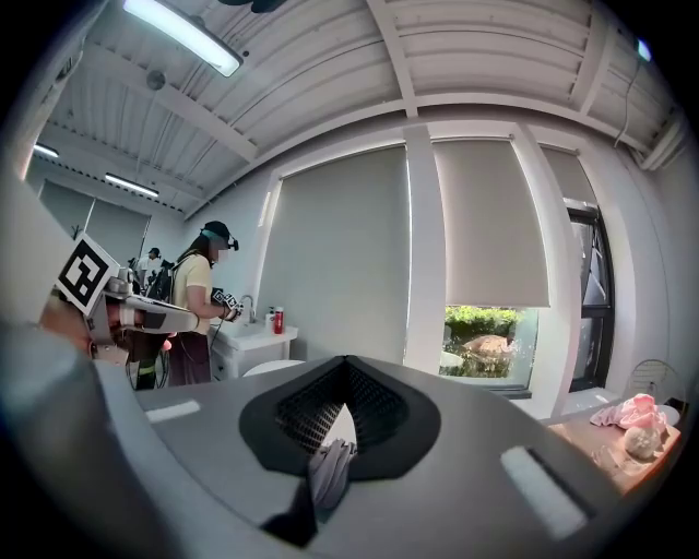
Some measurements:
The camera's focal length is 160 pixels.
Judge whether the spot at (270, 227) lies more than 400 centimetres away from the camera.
no
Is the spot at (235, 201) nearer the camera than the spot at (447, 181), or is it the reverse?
the spot at (447, 181)
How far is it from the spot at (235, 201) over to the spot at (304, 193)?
131 centimetres
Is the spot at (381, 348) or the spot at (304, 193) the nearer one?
the spot at (381, 348)
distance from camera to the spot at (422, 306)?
89 centimetres
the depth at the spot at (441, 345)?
81 centimetres
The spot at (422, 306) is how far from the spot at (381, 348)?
44 centimetres
